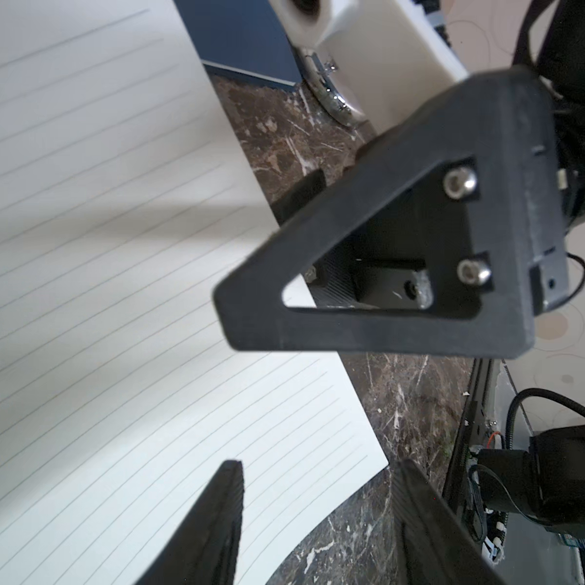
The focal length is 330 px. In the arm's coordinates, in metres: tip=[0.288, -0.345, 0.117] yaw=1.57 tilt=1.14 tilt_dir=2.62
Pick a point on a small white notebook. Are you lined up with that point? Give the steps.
Small white notebook: at (58, 202)
Spot straight below the gripper: (160, 469)
Error right in the picture ≈ -0.071 m
Error up in the picture ≈ 0.105 m
Picture right, in the arm's axes = (cos(yaw), sin(yaw)) = (cos(1.57), sin(1.57)) = (0.001, 1.000)
Picture up, in the arm's axes = (-sin(yaw), cos(yaw)) = (-1.000, 0.001)
Move = error right × picture right + error up × picture up = -0.071 × (0.001, 1.000) + 0.105 × (-1.000, 0.001) = (-0.105, -0.071) m
Target = tip + move = (0.288, -0.345) + (-0.105, -0.071) = (0.183, -0.416) m
Length of the move = √((-0.105)² + (-0.071)²) = 0.127 m
Lined up (within 0.02 m)? 0.127 ≥ 0.02, so no
